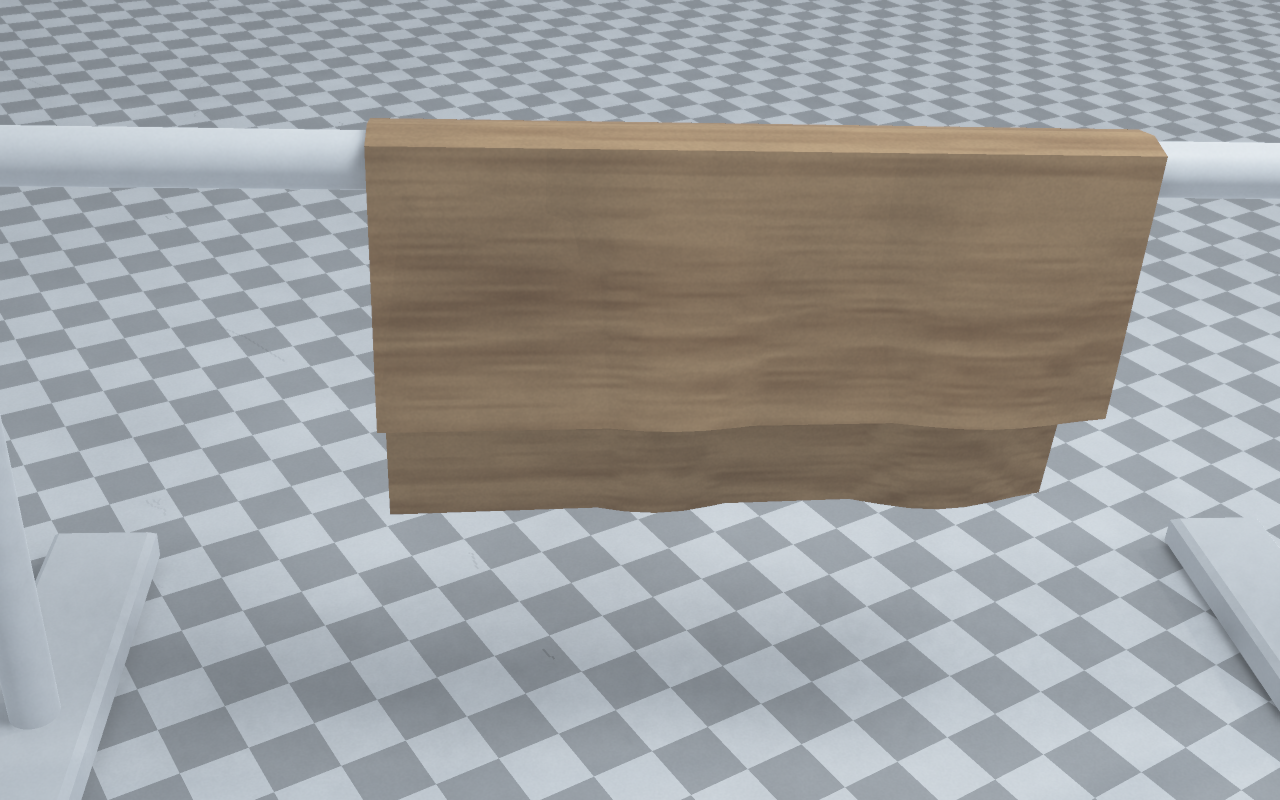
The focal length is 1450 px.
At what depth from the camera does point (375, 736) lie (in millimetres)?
387

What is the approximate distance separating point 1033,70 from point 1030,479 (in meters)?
0.61

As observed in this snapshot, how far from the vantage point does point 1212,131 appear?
0.84 m

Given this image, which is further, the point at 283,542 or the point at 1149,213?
the point at 283,542

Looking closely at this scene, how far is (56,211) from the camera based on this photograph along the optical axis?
0.67 m

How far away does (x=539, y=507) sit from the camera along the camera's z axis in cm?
36.7

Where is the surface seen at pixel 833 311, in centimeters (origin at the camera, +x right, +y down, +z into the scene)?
(4.3, -2.0, 32.2)

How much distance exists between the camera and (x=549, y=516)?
1.566 feet

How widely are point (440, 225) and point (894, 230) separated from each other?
0.319 ft

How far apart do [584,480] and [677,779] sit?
0.08 meters

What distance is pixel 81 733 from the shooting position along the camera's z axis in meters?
0.37

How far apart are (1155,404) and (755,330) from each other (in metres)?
0.30

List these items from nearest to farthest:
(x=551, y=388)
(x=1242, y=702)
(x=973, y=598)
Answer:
(x=551, y=388) < (x=1242, y=702) < (x=973, y=598)

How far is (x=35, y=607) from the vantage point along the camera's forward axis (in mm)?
353

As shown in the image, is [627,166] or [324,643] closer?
[627,166]

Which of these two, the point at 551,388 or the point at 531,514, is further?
the point at 531,514

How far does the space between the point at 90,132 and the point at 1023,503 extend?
0.33 m

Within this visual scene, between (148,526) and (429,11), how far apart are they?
59.0 centimetres

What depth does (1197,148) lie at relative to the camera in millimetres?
317

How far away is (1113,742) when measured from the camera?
398 millimetres

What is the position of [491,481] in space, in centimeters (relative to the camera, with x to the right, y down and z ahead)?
(-3.7, 2.0, 36.0)

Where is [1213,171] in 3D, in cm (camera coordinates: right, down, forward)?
(12.5, -5.0, 31.6)

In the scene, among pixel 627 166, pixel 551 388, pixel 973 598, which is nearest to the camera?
pixel 627 166
